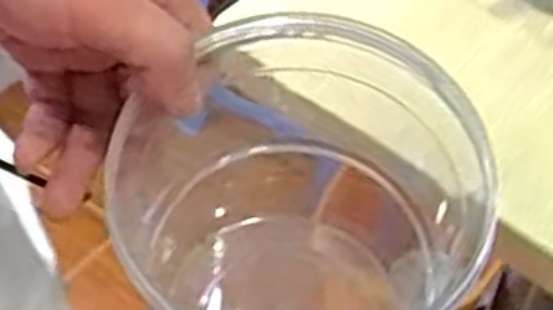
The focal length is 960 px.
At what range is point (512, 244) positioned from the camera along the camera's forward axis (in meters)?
0.548

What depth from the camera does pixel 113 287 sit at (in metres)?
1.363

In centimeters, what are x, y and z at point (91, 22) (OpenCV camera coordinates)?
(-6.5, -4.7, 34.1)

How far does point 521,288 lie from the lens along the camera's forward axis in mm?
1043

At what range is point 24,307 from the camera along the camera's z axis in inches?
24.38

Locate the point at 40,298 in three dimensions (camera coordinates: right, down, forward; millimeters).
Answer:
(-150, 91, 628)

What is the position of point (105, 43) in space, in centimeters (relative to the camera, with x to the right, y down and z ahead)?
(-6.1, -4.0, 34.4)

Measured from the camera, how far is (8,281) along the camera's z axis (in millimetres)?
608

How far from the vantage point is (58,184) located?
0.399 m

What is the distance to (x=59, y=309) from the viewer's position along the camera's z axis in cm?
64.2

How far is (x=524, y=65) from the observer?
62.8 cm

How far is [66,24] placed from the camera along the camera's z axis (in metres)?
0.340
